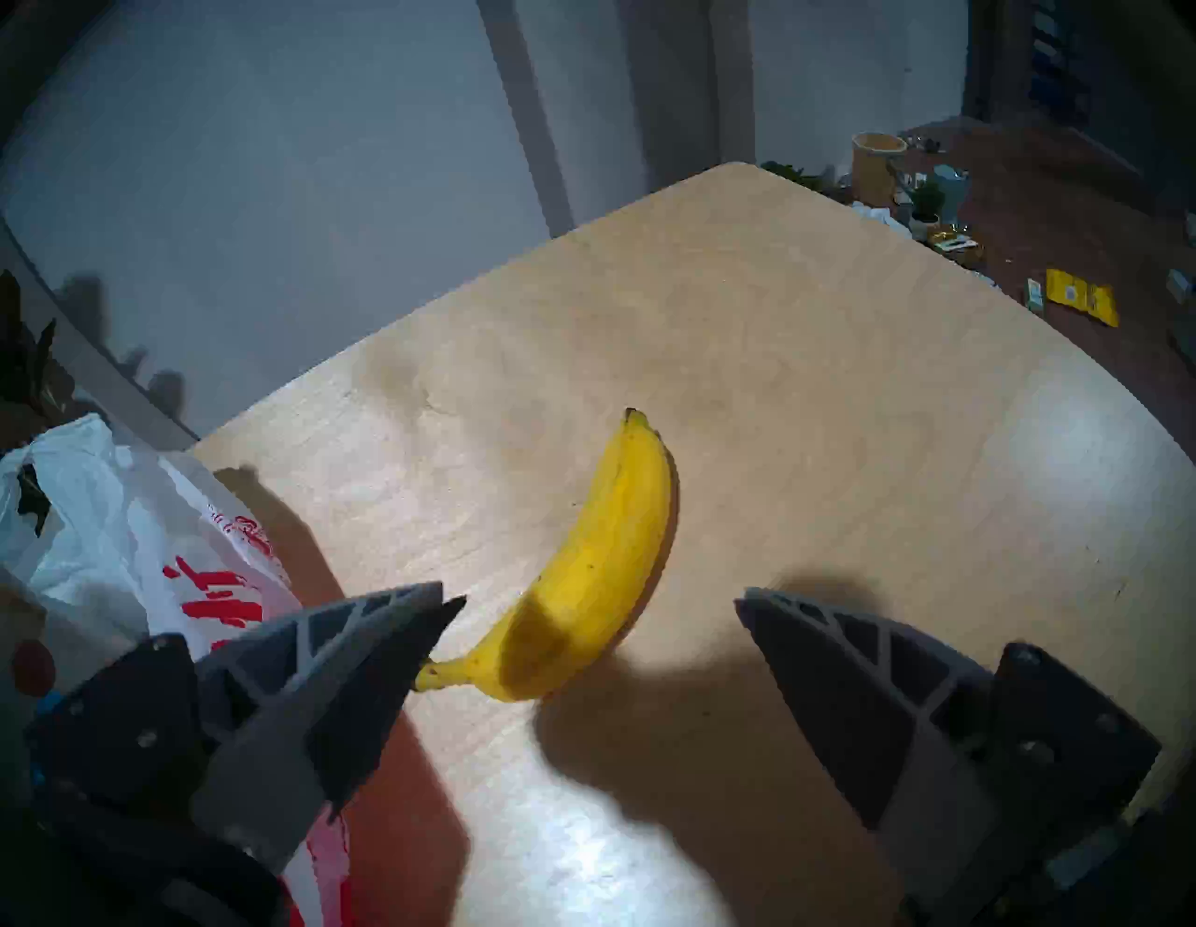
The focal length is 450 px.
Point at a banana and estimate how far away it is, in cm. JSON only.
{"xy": [562, 623], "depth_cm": 15.4}
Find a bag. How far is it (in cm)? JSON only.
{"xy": [143, 548], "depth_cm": 14.9}
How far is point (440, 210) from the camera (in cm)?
111.6
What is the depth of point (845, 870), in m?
0.117
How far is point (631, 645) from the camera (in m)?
0.175
